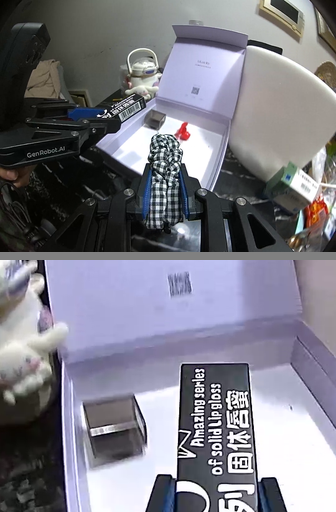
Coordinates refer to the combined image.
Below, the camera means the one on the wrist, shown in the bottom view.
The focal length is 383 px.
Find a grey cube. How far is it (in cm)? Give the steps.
Location: (115, 425)
Opposite edges: (88, 434), (145, 425)
Apparent size = √((145 − 88)² + (434 − 425)²) = 58 px
Actual size ≈ 4.4 cm
Distance = focal length × actual size / apparent size = 383 × 4.4 / 58 = 29.1 cm
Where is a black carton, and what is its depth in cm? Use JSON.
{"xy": [217, 466], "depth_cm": 11.7}
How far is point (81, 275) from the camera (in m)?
0.300
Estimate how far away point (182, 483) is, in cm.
11.3
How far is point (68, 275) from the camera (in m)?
0.297
